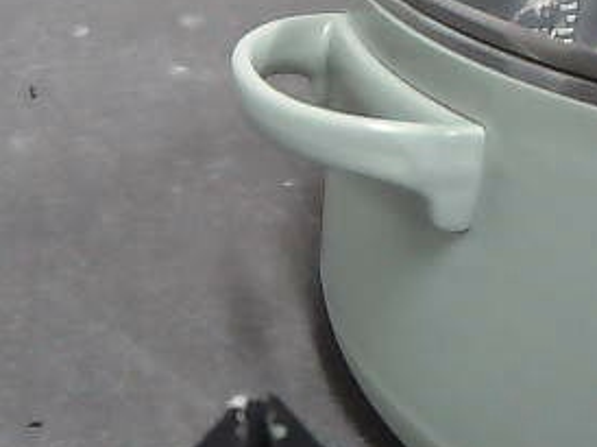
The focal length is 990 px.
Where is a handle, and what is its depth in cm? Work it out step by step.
Position in the image: (362, 114)
Opposite edges: (327, 167), (399, 80)
Size in pixels = √((399 − 327)² + (167 − 80)²) = 113 px
True size ≈ 2.6 cm
Distance from the camera = focal length × true size / size in pixels = 990 × 2.6 / 113 = 22.8 cm
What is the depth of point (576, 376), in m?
0.21
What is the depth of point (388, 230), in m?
0.24
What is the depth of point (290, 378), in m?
0.33
